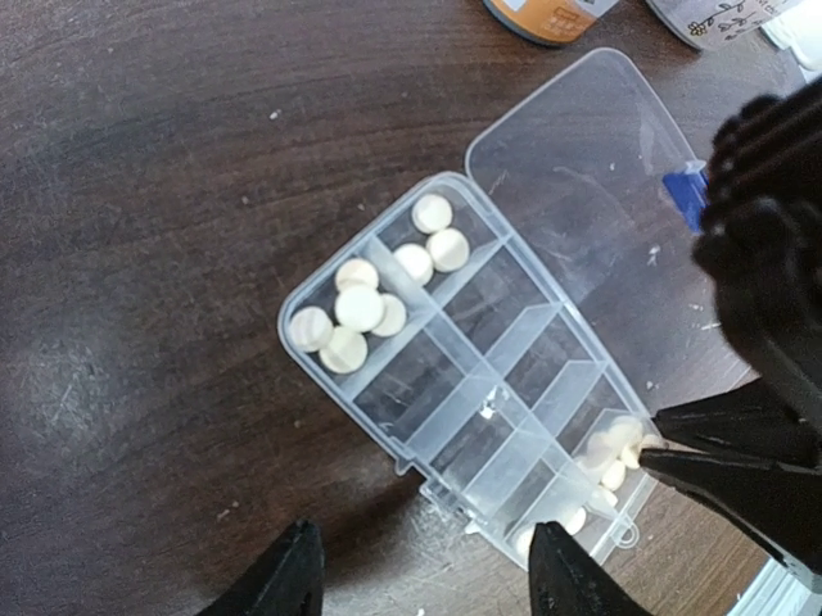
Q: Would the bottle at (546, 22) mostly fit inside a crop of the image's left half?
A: no
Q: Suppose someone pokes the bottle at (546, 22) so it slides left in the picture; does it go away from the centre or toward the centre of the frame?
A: toward the centre
